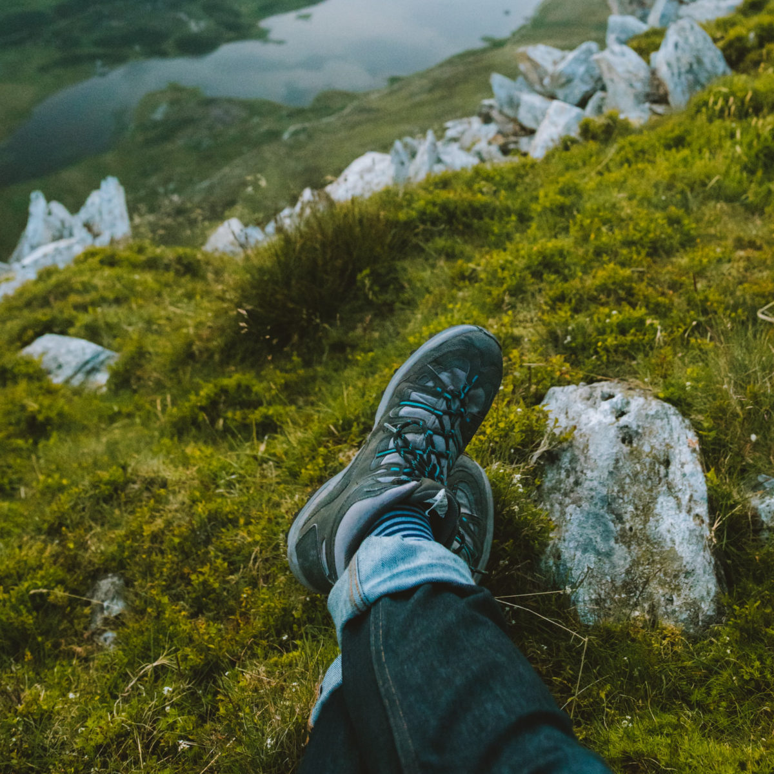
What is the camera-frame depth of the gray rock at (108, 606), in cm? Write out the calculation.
Edge pixels: (110, 574), (110, 646)
Real span across the view ≈ 37.7 cm
Span in the image = 646 − 574 = 72 px
Focal length ≈ 460 px
Depth = focal length × real span / span in the image = 460 × 37.7 / 72 = 240.9 cm
